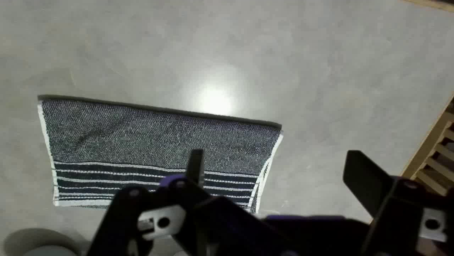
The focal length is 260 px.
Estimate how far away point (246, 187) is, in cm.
56.4
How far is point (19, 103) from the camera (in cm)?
42.3
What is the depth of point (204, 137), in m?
0.477
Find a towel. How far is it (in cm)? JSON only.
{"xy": [156, 135], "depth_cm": 46.4}
